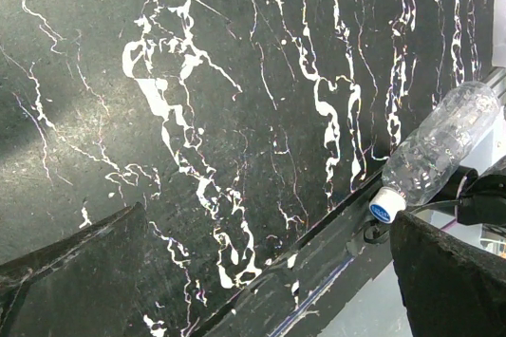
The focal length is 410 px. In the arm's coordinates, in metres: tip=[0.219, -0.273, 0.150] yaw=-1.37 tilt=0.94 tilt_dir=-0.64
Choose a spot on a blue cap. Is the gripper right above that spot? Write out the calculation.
Blue cap: at (386, 205)
Spot straight below the gripper: (108, 149)
Offset right in the image ≈ 0.258 m
Offset up in the image ≈ -0.102 m
Image right, in the arm's axes = (cos(yaw), sin(yaw)) = (cos(-1.37), sin(-1.37)) = (0.199, -0.980)
Image up, in the arm's axes = (-sin(yaw), cos(yaw)) = (0.980, 0.199)
Move = offset right × image right + offset up × image up = 0.258 × (0.199, -0.980) + (-0.102) × (0.980, 0.199) = (-0.049, -0.273) m
Goal = tip + move = (0.219, -0.273) + (-0.049, -0.273) = (0.170, -0.546) m
Distance to move = √((-0.049)² + (-0.273)²) = 0.277 m
Lined up (within 0.02 m)? 0.277 ≥ 0.02, so no
